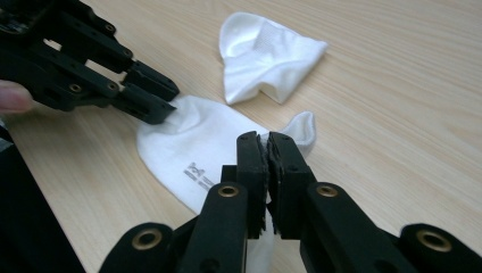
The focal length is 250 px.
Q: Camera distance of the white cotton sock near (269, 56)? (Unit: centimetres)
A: About 22.2 centimetres from the camera.
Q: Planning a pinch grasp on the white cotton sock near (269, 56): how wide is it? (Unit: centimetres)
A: Looks like 8.7 centimetres.
